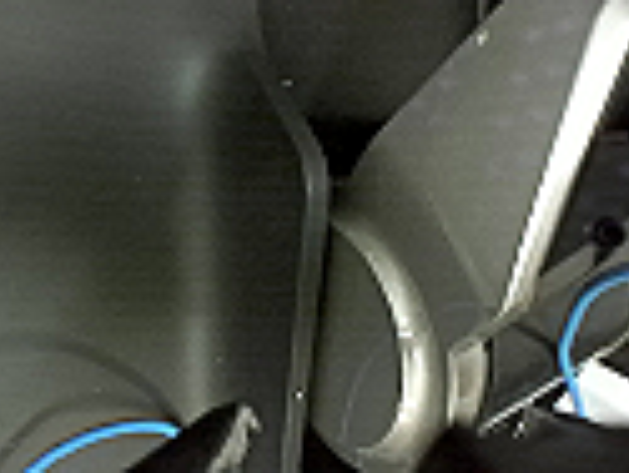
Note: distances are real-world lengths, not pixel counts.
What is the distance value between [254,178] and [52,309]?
0.087m

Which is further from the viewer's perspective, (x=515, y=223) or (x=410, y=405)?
(x=410, y=405)

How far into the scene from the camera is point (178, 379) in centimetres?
19.2

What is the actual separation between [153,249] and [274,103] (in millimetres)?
73

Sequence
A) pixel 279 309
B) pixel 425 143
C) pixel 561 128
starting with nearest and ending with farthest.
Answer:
1. pixel 561 128
2. pixel 425 143
3. pixel 279 309

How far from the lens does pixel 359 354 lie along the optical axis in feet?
0.559

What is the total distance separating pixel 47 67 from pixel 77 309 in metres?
0.084

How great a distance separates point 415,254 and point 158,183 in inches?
3.87

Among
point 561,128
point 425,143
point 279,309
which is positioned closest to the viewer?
point 561,128

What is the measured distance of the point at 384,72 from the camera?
0.266 metres

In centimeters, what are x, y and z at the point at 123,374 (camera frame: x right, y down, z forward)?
(-7.7, 5.6, 17.8)

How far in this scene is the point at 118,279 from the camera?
16.9cm

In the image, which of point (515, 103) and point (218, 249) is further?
point (218, 249)

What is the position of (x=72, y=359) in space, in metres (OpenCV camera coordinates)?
(-0.091, 0.047, 0.165)

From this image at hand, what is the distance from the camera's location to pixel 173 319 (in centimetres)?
18.4

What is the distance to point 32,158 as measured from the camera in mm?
145

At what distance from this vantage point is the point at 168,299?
18.2cm

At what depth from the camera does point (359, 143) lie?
263 mm

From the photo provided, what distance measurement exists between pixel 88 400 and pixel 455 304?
0.143 metres

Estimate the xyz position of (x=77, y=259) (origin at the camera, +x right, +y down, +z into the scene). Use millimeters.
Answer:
(-85, 8, 159)

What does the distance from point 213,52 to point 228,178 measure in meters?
0.047

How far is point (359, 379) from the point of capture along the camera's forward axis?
0.173 m
